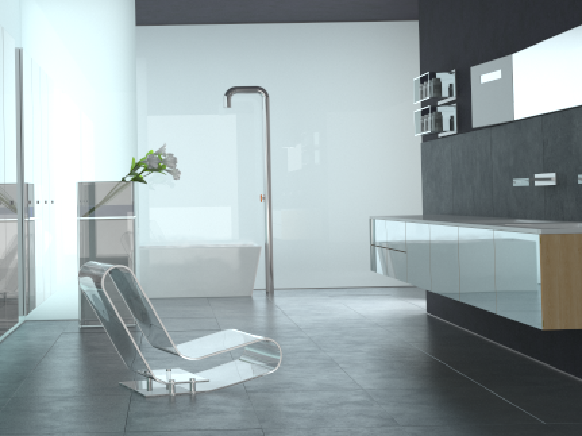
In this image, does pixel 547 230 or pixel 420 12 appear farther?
pixel 420 12

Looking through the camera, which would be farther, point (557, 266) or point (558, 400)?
point (558, 400)

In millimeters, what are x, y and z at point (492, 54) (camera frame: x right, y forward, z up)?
(1713, 10415, 1405)

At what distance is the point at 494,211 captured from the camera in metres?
10.4

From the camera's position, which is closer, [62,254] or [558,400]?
[558,400]

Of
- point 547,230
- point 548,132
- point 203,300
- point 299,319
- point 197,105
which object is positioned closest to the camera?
point 547,230

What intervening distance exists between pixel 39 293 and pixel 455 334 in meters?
3.84

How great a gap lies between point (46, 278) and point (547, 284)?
5912 mm

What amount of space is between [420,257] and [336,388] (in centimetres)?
210

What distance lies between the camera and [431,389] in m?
8.13

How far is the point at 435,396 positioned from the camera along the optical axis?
25.8 ft

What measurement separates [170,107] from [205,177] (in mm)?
1112

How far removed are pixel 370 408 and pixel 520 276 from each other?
1203 mm

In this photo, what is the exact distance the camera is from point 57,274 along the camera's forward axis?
12917 mm

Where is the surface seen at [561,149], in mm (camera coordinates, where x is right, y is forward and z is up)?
(1895, 8673, 493)

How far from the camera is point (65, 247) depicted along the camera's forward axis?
42.4 ft

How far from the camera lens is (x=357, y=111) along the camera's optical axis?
17.1 meters

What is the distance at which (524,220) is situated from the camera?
30.5ft

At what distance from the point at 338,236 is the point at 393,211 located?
863 millimetres

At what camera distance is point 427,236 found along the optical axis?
31.8 ft

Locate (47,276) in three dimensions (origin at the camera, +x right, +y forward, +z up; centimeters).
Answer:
(-236, 1153, -57)

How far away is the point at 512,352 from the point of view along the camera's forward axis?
9950 millimetres

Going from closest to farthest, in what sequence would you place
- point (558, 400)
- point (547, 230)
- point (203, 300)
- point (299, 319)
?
point (547, 230) → point (558, 400) → point (299, 319) → point (203, 300)
